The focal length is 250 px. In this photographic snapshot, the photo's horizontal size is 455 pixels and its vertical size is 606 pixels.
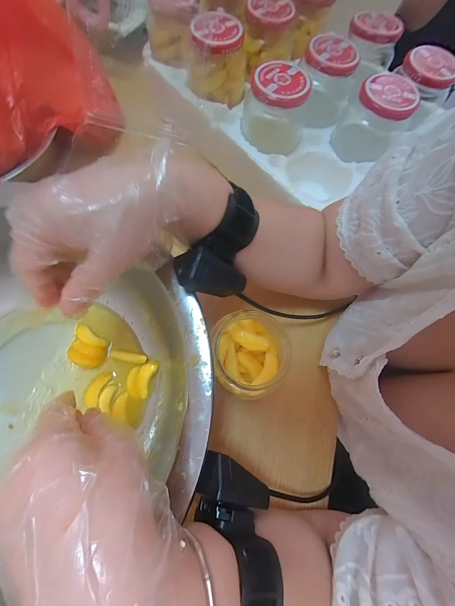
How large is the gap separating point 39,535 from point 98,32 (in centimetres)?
65.6

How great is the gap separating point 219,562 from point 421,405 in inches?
8.06

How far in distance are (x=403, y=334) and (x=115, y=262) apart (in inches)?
9.33

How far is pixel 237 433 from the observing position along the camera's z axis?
0.977ft

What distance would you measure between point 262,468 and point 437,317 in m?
0.239

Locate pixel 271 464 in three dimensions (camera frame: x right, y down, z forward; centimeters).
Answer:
(5.2, 19.0, 28.9)

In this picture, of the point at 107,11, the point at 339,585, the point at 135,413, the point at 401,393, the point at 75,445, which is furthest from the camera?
the point at 107,11

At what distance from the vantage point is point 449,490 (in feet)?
0.592

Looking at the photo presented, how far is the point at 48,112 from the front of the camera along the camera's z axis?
0.324m

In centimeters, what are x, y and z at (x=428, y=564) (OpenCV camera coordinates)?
(13.2, 17.2, 16.2)

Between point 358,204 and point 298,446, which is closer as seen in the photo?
point 358,204

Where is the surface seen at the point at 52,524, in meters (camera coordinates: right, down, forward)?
(-0.082, 0.103, 0.115)

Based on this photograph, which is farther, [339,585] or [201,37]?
[201,37]

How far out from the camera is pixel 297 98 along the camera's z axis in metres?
0.286

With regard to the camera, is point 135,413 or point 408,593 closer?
point 408,593

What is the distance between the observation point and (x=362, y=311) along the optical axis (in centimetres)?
28.1

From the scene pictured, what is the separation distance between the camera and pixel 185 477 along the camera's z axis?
0.581ft

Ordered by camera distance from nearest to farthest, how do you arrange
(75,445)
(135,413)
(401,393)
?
(75,445) → (401,393) → (135,413)

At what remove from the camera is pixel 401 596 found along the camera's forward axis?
0.502 feet

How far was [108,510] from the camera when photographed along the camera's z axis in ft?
0.397

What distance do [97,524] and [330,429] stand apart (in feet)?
0.896

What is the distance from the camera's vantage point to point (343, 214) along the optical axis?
0.246 metres

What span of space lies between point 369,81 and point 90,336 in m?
0.462
